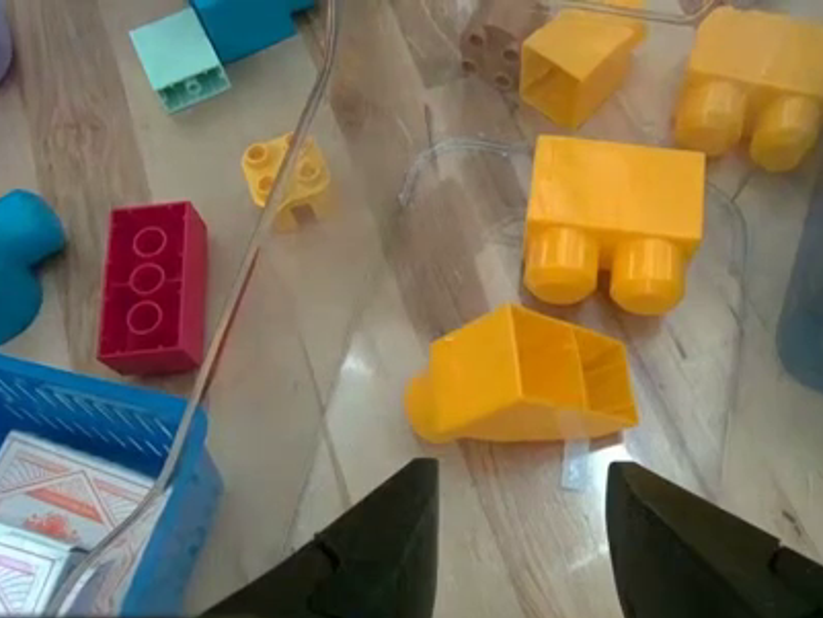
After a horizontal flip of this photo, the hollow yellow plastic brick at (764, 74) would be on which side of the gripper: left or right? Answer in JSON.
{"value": "left"}
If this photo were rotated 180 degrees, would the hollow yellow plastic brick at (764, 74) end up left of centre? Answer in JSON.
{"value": "yes"}
